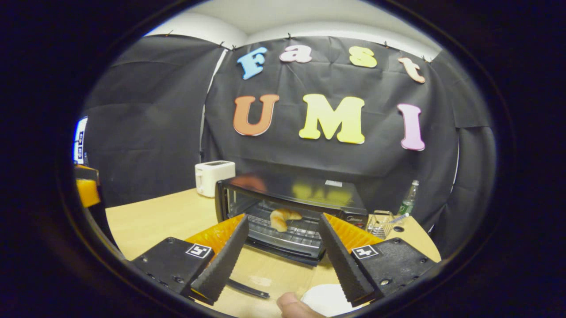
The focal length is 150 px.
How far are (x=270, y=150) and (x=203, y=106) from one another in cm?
73.8

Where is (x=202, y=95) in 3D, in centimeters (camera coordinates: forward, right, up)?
(92.3, -67.1, 62.2)

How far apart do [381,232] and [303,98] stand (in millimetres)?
866

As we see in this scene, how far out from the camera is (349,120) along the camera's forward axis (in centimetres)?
70.2

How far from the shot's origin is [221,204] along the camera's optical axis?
0.309 metres

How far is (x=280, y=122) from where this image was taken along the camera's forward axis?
2.710 ft

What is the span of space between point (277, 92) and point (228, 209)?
2.743 ft

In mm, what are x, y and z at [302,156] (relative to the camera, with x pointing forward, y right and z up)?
(779, 105, 35)

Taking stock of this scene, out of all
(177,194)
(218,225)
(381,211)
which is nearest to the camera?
(218,225)

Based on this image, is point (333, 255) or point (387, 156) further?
point (387, 156)

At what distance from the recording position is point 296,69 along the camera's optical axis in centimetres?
80.7

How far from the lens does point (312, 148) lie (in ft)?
2.510

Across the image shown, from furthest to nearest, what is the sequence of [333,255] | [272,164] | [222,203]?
1. [272,164]
2. [222,203]
3. [333,255]

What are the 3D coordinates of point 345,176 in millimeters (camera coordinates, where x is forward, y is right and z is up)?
(689, 321, -83)

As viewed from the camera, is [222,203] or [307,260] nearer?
[307,260]

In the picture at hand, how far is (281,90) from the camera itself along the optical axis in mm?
831

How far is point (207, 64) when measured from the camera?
0.855m

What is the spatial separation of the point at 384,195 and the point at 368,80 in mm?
794

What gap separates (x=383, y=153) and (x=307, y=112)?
500mm

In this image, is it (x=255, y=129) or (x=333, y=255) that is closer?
(x=333, y=255)

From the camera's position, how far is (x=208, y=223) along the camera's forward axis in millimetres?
381

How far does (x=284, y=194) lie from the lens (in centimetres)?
27.2

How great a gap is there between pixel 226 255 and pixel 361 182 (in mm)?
732
